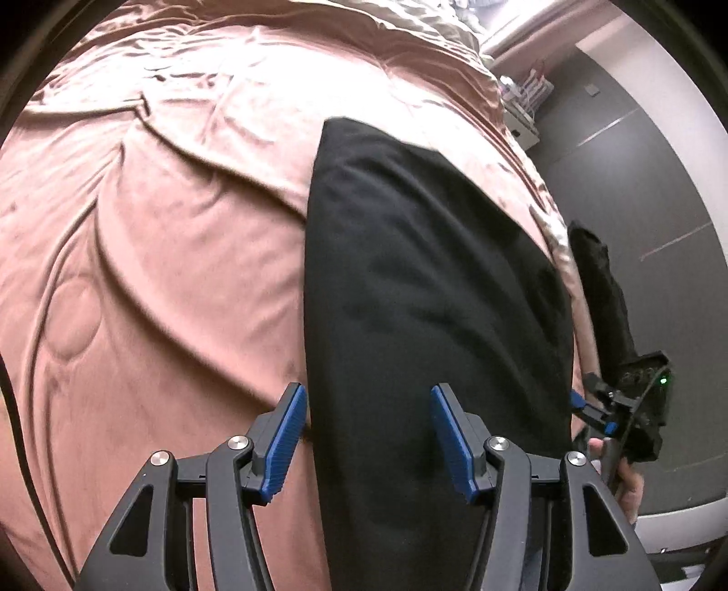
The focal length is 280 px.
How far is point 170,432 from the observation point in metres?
0.12

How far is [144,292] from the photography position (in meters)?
0.13

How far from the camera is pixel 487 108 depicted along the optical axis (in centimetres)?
50.6

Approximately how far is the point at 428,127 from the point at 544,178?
1376mm

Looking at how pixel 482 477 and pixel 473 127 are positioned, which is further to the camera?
pixel 473 127

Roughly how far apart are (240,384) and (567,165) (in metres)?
1.75

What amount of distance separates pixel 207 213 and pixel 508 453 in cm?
21.9

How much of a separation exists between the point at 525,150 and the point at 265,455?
5.853 ft

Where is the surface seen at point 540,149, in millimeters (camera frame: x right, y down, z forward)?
(1027, -973, 1194)

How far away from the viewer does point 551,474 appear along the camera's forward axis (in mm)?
61

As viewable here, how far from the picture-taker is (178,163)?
0.17m

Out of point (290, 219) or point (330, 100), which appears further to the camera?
point (330, 100)

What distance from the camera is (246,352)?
160mm

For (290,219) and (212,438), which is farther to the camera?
(290,219)

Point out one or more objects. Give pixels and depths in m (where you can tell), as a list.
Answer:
- grey wall [636,182]
- black garment [433,296]
- small white shelf [523,108]: 1.016 m
- pink cover [158,249]: 0.146 m

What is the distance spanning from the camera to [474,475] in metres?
0.07

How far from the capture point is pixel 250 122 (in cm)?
20.8

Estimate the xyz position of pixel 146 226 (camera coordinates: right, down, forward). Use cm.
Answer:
(-15.2, -6.2, 14.4)
